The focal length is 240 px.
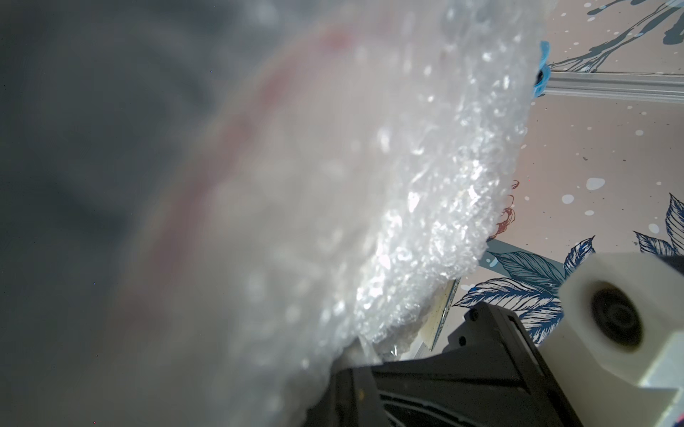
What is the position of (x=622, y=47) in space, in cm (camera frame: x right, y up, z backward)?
(61.3, 33.2, -51.9)

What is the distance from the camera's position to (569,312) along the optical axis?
0.105 m

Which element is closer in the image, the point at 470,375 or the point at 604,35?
the point at 470,375

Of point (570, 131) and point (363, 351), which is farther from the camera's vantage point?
point (570, 131)

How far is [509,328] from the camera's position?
145 mm

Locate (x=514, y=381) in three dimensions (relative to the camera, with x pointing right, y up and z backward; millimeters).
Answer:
(88, -81, -121)

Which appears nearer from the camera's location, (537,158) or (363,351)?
(363,351)

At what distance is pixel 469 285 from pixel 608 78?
23.93 inches

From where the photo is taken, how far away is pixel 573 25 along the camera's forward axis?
51.0 cm

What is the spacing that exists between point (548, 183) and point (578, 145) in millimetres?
111

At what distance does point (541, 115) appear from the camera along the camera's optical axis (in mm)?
681

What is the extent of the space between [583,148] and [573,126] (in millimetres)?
63

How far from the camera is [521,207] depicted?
68.3cm

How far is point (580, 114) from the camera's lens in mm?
636

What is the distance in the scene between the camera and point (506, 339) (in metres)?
0.137

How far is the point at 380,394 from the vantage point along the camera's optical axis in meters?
0.115

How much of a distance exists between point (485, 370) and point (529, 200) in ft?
2.381
